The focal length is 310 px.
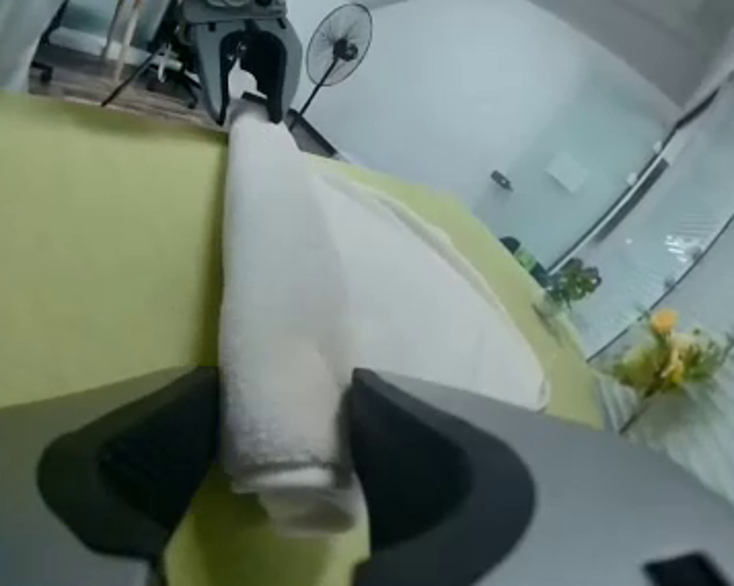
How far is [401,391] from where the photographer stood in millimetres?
92

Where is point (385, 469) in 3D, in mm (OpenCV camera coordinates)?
(7, 48, 85)

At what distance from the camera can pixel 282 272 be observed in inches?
4.93

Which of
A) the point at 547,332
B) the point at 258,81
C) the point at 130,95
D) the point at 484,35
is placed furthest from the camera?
the point at 484,35

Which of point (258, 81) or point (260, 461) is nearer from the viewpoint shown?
point (260, 461)

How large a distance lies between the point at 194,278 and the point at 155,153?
11.1cm

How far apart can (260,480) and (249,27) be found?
13.26 inches

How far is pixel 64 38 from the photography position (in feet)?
3.501

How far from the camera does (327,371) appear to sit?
11.6 centimetres

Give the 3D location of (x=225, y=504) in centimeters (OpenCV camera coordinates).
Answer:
(-4.9, 8.6, 10.7)

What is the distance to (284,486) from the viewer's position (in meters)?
0.091

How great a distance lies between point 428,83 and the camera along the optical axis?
2.628 m

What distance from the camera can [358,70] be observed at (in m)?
2.905

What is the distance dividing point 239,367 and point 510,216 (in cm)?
284.0

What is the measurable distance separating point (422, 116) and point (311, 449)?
125.41 inches

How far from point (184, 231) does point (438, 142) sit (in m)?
2.998

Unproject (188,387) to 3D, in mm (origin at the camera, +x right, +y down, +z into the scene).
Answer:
(-50, 30, 82)

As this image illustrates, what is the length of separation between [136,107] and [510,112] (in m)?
2.976

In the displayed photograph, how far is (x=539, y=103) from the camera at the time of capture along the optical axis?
2.270 m

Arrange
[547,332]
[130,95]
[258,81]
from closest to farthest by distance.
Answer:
[258,81]
[547,332]
[130,95]

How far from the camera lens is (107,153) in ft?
0.433

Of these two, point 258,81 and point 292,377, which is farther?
point 258,81

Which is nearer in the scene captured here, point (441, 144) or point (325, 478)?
point (325, 478)
